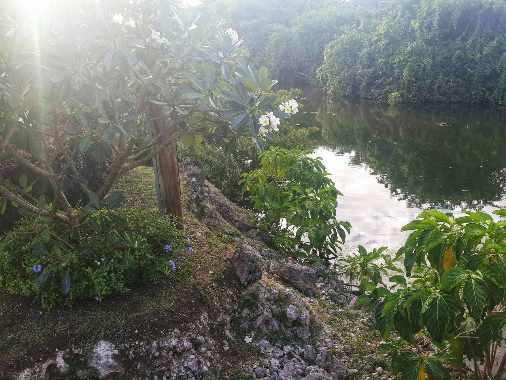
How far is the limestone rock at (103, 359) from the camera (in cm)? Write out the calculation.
Edges: (103, 340), (103, 379)
Real size ≈ 22.5 cm
Apparent size = 379 - 340 = 39 px
Focal length ≈ 400 px
Distance from the camera = focal length × real size / apparent size = 400 × 22.5 / 39 = 230.8 cm
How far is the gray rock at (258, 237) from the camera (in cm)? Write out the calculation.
Edges: (248, 232), (272, 242)
Real size ≈ 34.4 cm
Apparent size = √((272 - 248)² + (242 - 232)²) = 26 px
Distance from the camera = focal length × real size / apparent size = 400 × 34.4 / 26 = 529.2 cm
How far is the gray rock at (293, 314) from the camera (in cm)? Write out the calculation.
Edges: (291, 304), (291, 322)
Real size ≈ 13.1 cm
Apparent size = 322 - 304 = 18 px
Distance from the camera = focal length × real size / apparent size = 400 × 13.1 / 18 = 291.1 cm
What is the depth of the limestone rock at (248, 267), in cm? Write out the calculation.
Edges: (237, 248), (254, 282)
Real size ≈ 29.9 cm
Apparent size = √((254 - 237)² + (282 - 248)²) = 38 px
Distance from the camera = focal length × real size / apparent size = 400 × 29.9 / 38 = 314.7 cm
